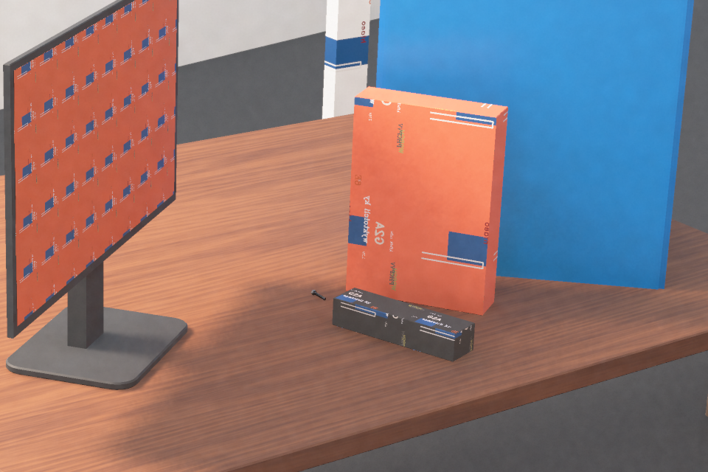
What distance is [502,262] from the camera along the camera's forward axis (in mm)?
2878

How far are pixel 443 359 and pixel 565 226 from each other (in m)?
0.348

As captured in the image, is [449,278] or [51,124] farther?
[449,278]

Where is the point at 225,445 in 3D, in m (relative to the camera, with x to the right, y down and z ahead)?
(-0.146, 0.238, 2.345)

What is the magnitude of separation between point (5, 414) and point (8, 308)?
158 millimetres

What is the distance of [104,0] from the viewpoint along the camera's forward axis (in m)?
5.929

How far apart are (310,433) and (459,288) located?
0.436 metres

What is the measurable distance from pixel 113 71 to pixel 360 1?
2.459 metres

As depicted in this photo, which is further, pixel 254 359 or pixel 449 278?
pixel 449 278

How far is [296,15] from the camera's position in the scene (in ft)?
21.581

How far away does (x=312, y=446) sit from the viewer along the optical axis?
2357 millimetres

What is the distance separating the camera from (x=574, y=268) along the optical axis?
2868 millimetres

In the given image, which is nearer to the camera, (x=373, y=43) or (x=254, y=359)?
(x=254, y=359)

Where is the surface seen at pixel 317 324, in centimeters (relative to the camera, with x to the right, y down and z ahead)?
(-4.8, 11.5, 269.4)

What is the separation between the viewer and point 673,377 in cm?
420.6

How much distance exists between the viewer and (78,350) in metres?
2.554

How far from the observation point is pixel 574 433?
3.936 metres
